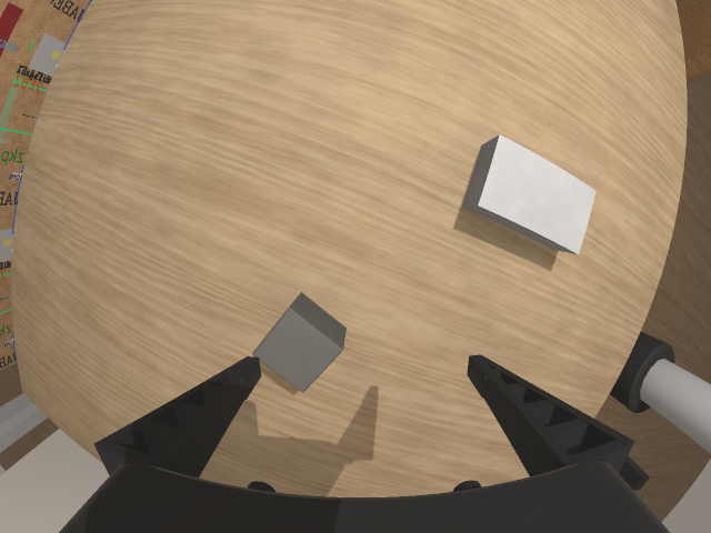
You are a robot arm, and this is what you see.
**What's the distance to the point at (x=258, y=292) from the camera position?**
23.2 centimeters

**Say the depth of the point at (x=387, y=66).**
20.4 centimeters

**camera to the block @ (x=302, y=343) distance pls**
19.1 centimeters

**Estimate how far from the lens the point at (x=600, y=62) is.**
19.2 centimeters

